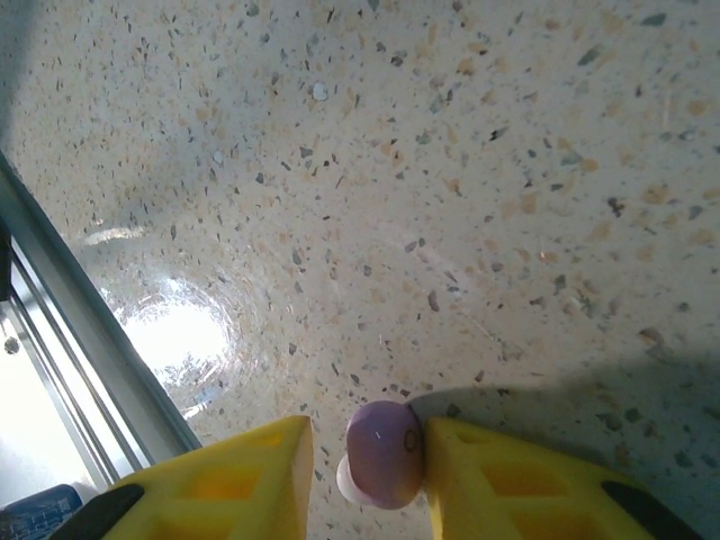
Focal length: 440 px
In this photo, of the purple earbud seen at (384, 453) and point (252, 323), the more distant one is point (252, 323).
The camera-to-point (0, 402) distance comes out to 36 centimetres.
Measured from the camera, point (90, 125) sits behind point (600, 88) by 11 centimetres.
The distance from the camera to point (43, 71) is 19 centimetres.
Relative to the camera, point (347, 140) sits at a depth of 9 centimetres.
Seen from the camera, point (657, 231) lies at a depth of 6 centimetres.
